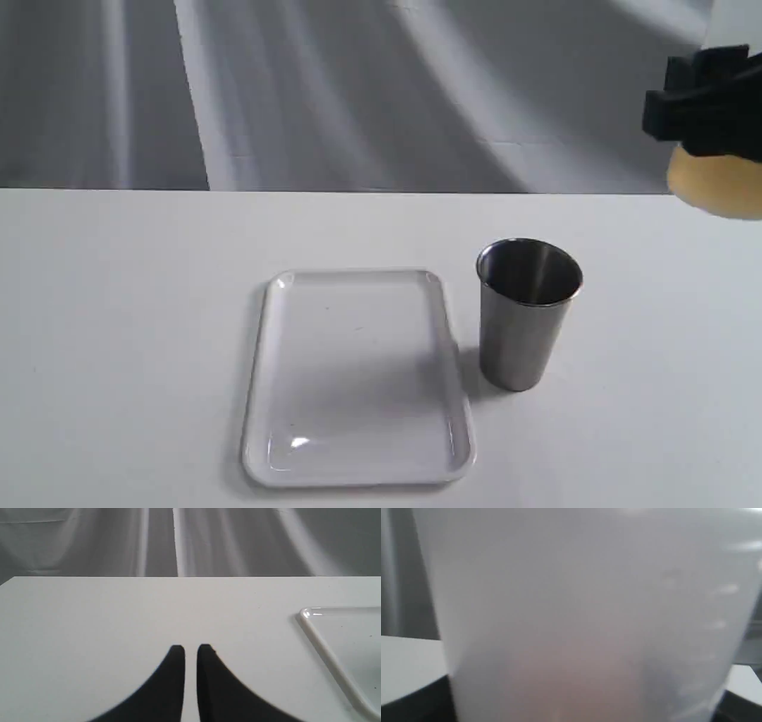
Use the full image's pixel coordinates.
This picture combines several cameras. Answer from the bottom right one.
**The spot at pixel (x=387, y=672) is how far from the camera in centimeters? Roughly is fine.**
50 cm

**Relative to the camera, is the spot at pixel (x=733, y=686) nearer than the spot at pixel (x=393, y=629)? Reply YES or NO.**
YES

**camera to the spot at pixel (x=388, y=677) distance pls
I need it in centimeters. Roughly is fine.**
49 cm

**Is it the spot at pixel (x=748, y=676) or the spot at pixel (x=395, y=673) that's closer to the camera?**
The spot at pixel (x=395, y=673)

**From the camera, how far is the spot at pixel (x=383, y=696) in centimeters? Roughly is fine.**
46 cm

**Report the point-to-point distance between the spot at pixel (x=393, y=629) and the spot at pixel (x=733, y=686). I need it in centimeters. Roughly is fine.**
80 cm

**What is the distance between the spot at pixel (x=748, y=676) and the spot at pixel (x=387, y=672), measured point to point in centimeters? Roughly is fine.**
75 cm

